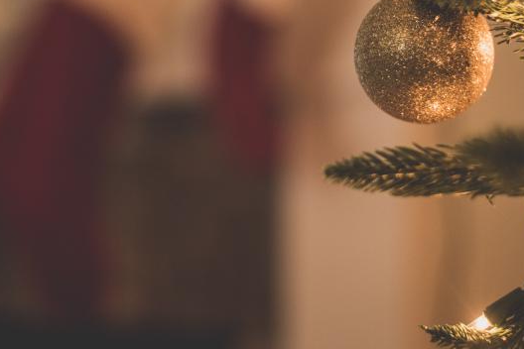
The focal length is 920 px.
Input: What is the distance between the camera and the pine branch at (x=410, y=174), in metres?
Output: It's 0.389 metres away.
